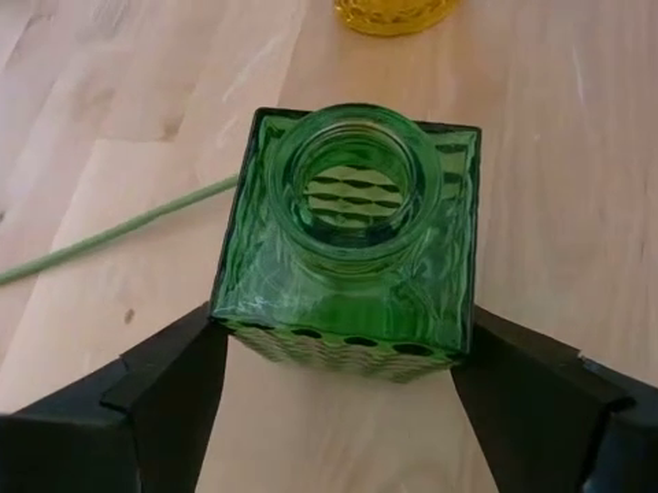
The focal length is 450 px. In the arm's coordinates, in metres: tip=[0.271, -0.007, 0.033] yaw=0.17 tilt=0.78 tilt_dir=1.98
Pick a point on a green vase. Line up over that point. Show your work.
Green vase: pixel (343, 292)
Spot straight below the gripper: (335, 328)
Offset right in the image ≈ 0.006 m
Offset up in the image ≈ 0.000 m
Image right, in the arm's axes = (cos(yaw), sin(yaw)) = (cos(0.17), sin(0.17)) = (0.986, 0.169)
Image up, in the arm's axes = (-sin(yaw), cos(yaw)) = (-0.169, 0.986)
Move = offset right × image right + offset up × image up = 0.006 × (0.986, 0.169) + 0.000 × (-0.169, 0.986) = (0.006, 0.001) m
Goal = tip + move = (0.271, -0.007) + (0.006, 0.001) = (0.277, -0.006) m
Length of the move = √(0.006² + 0.001²) = 0.006 m
Already lined up (within 0.02 m)? 0.006 < 0.02, so yes
